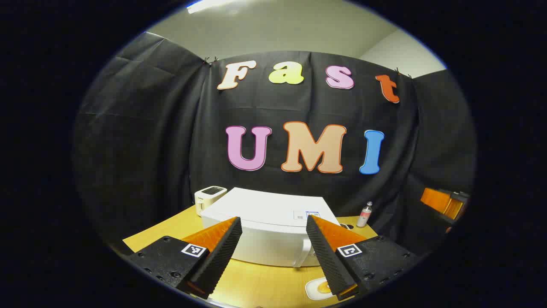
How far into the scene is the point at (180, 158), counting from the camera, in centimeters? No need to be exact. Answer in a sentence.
Its depth is about 81 centimeters.

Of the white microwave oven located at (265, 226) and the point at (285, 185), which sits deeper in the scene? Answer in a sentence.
The more distant is the point at (285, 185).

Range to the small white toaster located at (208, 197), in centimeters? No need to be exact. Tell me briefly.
Around 59 centimeters.

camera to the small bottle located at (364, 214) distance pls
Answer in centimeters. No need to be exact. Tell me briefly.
55 centimeters or so.

